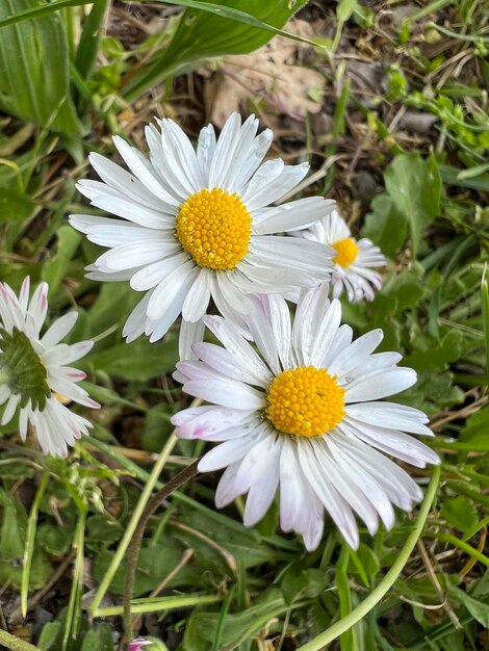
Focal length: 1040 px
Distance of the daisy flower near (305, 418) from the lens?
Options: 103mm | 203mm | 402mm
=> 103mm
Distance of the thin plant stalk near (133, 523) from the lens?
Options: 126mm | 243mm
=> 126mm
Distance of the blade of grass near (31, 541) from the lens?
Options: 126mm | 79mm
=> 126mm
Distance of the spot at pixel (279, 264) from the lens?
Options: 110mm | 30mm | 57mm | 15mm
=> 110mm
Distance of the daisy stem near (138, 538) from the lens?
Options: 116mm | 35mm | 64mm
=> 116mm
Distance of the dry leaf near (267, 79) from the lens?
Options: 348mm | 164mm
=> 164mm
